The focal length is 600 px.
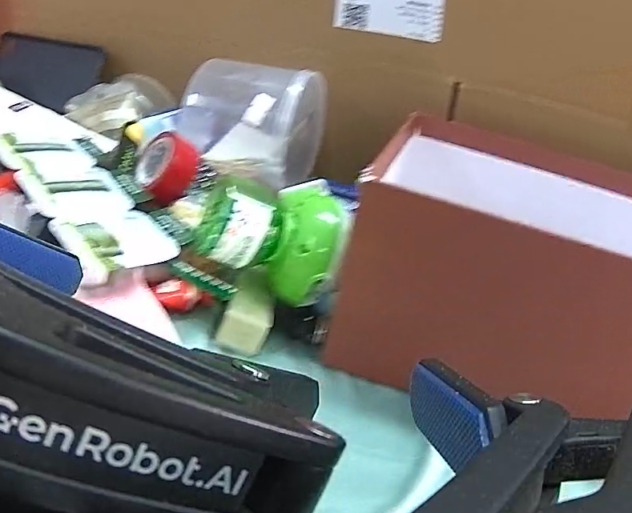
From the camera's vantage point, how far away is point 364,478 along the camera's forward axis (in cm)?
24.3

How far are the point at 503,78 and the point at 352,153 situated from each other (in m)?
0.132

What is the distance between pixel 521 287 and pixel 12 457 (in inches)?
9.22

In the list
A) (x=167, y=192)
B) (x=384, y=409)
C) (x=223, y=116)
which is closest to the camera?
(x=384, y=409)

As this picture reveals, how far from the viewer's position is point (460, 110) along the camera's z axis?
1.410 ft

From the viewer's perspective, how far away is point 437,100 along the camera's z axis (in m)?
0.431

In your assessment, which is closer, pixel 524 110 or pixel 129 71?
pixel 524 110

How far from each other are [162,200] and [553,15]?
302mm

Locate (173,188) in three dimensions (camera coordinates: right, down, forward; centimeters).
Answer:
(-8.4, -4.0, 34.5)

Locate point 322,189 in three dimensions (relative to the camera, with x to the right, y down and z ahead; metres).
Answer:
(0.004, -0.040, 0.350)

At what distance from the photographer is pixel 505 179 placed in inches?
16.40

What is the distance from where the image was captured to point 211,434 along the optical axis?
0.078 meters

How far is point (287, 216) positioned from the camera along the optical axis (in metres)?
0.310

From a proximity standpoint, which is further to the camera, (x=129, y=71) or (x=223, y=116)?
(x=129, y=71)

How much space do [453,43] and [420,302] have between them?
22.6cm

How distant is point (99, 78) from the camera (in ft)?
1.532

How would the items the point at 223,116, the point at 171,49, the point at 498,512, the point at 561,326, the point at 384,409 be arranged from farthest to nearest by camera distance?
the point at 171,49 > the point at 223,116 > the point at 384,409 > the point at 561,326 > the point at 498,512

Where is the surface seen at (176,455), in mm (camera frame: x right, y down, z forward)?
(-18, 27, 76)

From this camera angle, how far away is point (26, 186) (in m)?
0.284

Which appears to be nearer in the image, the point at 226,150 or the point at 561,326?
the point at 561,326

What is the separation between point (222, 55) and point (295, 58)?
6.2 cm

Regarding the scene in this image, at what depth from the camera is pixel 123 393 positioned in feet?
0.229

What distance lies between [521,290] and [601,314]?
0.041 m
